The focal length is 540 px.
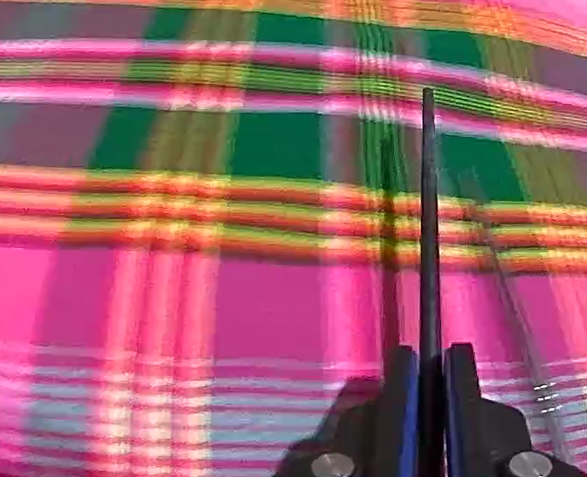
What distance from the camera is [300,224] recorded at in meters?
0.166

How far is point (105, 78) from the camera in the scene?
0.653ft

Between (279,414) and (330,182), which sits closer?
(279,414)

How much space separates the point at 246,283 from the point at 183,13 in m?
0.146

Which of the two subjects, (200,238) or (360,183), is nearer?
(200,238)

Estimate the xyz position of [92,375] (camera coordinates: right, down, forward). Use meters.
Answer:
(-0.053, 0.034, 0.129)

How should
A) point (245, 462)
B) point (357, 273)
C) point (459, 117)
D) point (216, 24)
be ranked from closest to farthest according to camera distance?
point (245, 462)
point (357, 273)
point (459, 117)
point (216, 24)

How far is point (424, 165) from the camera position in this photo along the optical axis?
169 millimetres

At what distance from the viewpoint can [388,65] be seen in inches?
8.77

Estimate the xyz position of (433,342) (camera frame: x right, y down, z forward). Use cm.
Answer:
(3.3, 2.5, 12.3)

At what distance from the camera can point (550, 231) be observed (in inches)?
6.94

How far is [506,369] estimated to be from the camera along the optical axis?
142 mm

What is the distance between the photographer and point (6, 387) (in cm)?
12.3

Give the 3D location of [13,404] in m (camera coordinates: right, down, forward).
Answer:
(-0.075, 0.042, 0.121)

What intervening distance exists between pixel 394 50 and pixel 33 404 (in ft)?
0.659

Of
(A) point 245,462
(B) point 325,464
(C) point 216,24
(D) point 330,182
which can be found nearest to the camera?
(B) point 325,464

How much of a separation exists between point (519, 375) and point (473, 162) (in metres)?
0.087

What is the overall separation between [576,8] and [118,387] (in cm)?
33.9

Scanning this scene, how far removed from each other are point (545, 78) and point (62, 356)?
0.782 ft

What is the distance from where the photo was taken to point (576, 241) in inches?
6.86

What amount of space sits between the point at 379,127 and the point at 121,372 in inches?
5.00

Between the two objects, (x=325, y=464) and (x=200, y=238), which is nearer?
(x=325, y=464)

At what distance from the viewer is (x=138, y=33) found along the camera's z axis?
21.9 centimetres
